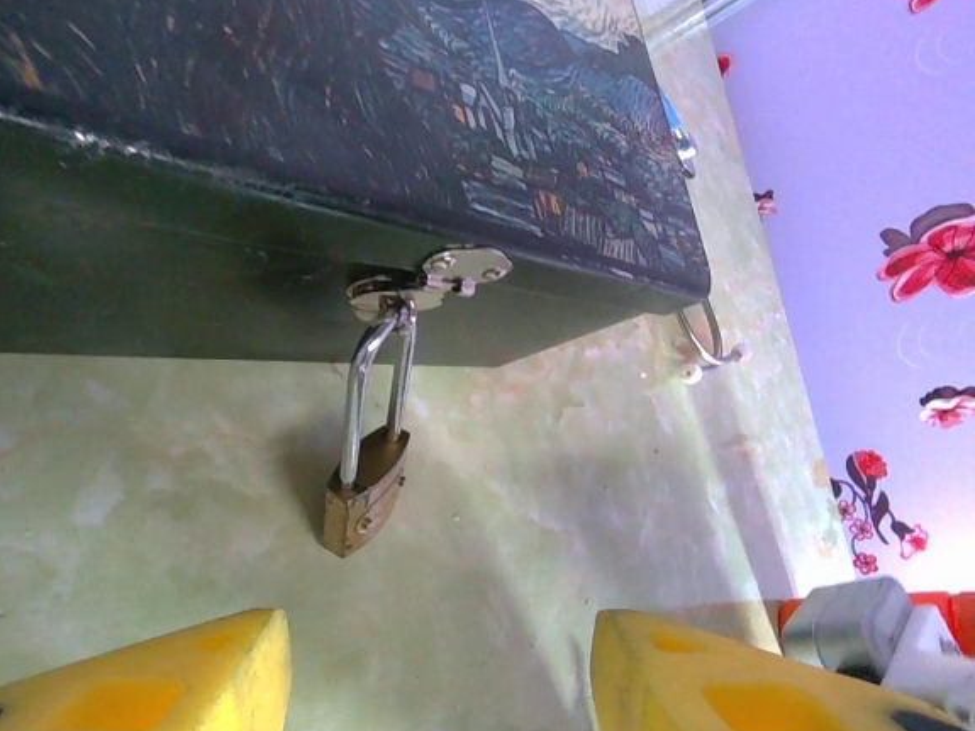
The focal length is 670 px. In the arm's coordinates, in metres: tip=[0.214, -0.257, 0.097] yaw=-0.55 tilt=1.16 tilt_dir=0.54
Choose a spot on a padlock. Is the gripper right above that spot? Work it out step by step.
Padlock: pixel (362, 494)
Going straight down, the gripper lands at: (164, 631)
Offset right in the image ≈ 0.033 m
Offset up in the image ≈ 0.034 m
Image right, in the arm's axes = (cos(yaw), sin(yaw)) = (cos(-0.55), sin(-0.55)) = (0.853, -0.523)
Image up, in the arm's axes = (-sin(yaw), cos(yaw)) = (0.523, 0.853)
Move = offset right × image right + offset up × image up = 0.033 × (0.853, -0.523) + 0.034 × (0.523, 0.853) = (0.046, 0.012) m
Target = tip + move = (0.214, -0.257) + (0.046, 0.012) = (0.260, -0.245) m
Length of the move = √(0.046² + 0.012²) = 0.048 m
Lined up (within 0.02 m)? 0.048 ≥ 0.02, so no
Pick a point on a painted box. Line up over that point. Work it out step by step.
Painted box: pixel (229, 122)
Going straight down, the gripper lands at: (164, 631)
Offset right in the image ≈ -0.045 m (as if seen from straight overhead; perspective puts the point's pixel right of the landing spot)
Offset up in the image ≈ 0.056 m
Image right, in the arm's axes = (cos(yaw), sin(yaw)) = (cos(-0.55), sin(-0.55)) = (0.853, -0.523)
Image up, in the arm's axes = (-sin(yaw), cos(yaw)) = (0.523, 0.853)
Move = offset right × image right + offset up × image up = -0.045 × (0.853, -0.523) + 0.056 × (0.523, 0.853) = (-0.009, 0.071) m
Target = tip + move = (0.214, -0.257) + (-0.009, 0.071) = (0.205, -0.186) m
Length of the move = √((-0.009)² + 0.071²) = 0.072 m
Lined up before the move (within 0.02 m)? 0.072 ≥ 0.02, so no
